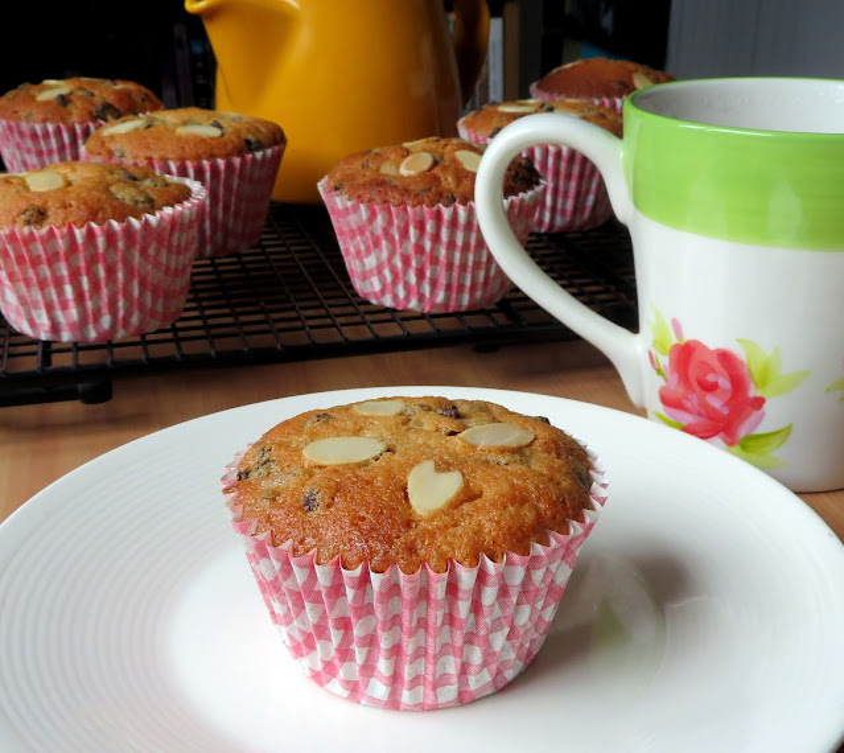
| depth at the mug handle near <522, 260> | 377 mm |
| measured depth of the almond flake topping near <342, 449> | 300 mm |
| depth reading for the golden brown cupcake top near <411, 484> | 289 mm |
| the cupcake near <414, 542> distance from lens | 279 mm |
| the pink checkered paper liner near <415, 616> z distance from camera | 283 mm |
